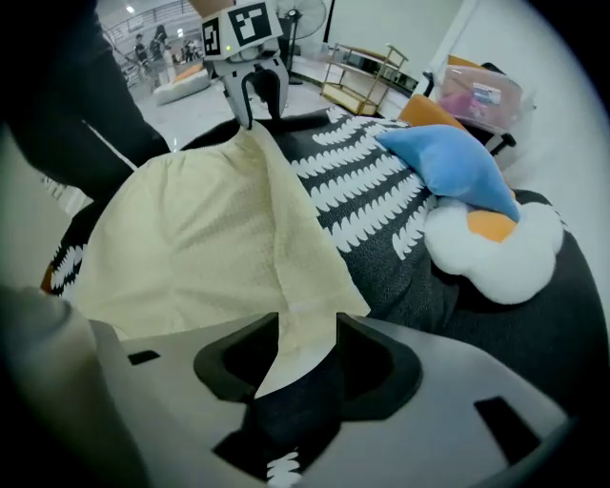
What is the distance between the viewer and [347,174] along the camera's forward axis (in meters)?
0.229

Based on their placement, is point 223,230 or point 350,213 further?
point 350,213

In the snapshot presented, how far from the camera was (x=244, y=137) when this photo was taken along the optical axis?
21.5 centimetres

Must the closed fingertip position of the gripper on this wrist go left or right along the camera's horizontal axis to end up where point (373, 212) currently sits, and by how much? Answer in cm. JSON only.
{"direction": "right", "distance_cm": 11.0}

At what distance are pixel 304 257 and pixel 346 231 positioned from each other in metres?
0.076

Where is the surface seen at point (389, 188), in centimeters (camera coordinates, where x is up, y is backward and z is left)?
(9.5, -22.6, -14.5)

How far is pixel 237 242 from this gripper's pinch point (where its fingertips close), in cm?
10.5

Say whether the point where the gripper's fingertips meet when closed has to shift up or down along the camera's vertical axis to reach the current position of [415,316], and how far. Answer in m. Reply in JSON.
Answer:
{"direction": "down", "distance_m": 0.050}

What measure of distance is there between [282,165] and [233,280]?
16.3 cm

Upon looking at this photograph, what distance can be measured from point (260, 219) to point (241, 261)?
0.056 meters

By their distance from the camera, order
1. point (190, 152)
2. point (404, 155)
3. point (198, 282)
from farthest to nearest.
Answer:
point (404, 155)
point (190, 152)
point (198, 282)

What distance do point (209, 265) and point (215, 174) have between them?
14.2cm

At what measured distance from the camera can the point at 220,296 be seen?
0.134 metres

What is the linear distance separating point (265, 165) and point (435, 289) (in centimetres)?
31.8

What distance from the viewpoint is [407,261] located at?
190mm

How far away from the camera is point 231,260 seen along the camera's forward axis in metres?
0.150

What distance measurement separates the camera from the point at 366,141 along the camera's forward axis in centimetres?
25.6

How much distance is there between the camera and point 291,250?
0.526ft

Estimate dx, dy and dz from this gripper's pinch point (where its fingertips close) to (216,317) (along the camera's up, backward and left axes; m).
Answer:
(-0.026, -0.020, 0.087)

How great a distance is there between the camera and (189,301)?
4.96 inches

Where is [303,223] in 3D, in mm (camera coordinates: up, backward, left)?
(21, -167, 4)

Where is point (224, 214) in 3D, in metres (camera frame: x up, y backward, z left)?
(0.034, -0.167, 0.105)

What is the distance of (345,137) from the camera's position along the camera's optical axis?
0.882ft

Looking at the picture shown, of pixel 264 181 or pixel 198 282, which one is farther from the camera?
pixel 264 181

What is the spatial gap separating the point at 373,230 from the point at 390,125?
487 millimetres

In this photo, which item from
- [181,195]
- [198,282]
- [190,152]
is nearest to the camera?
[198,282]

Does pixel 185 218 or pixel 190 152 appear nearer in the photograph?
pixel 185 218
